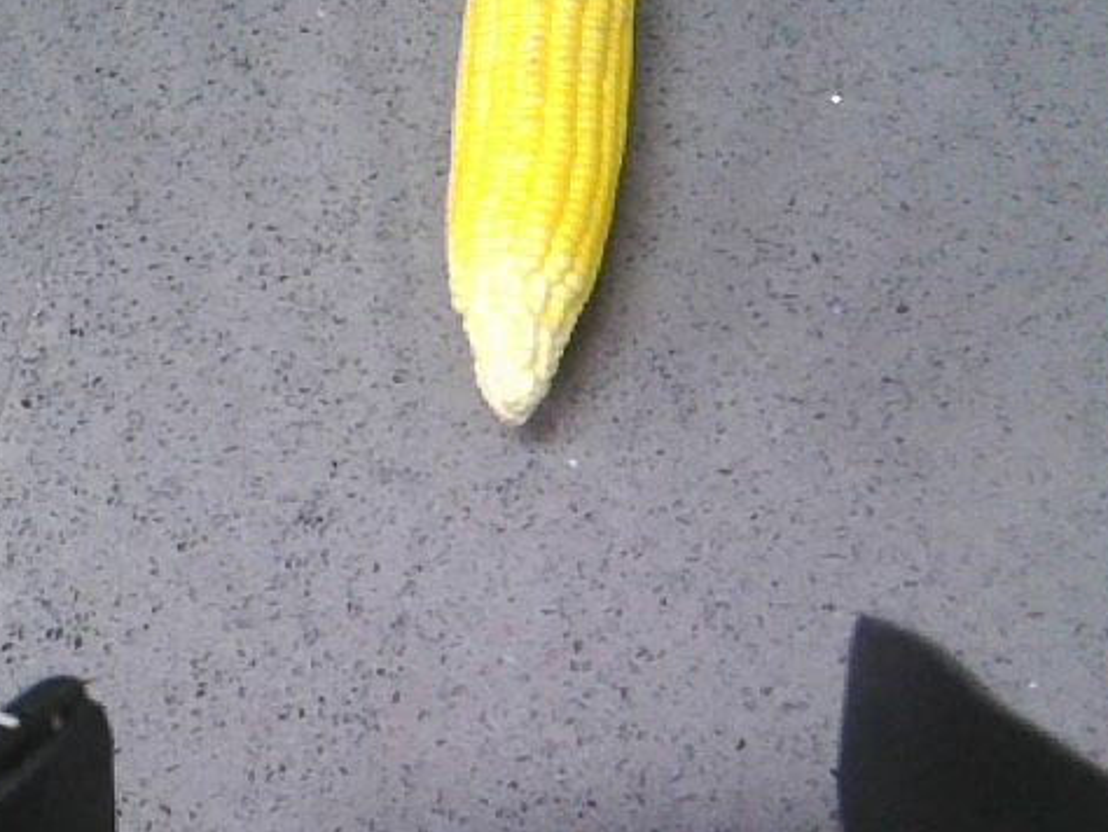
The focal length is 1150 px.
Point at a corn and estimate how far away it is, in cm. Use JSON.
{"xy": [545, 47], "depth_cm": 30.5}
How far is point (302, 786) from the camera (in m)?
0.251
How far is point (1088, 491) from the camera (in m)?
0.286
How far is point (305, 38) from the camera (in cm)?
37.5
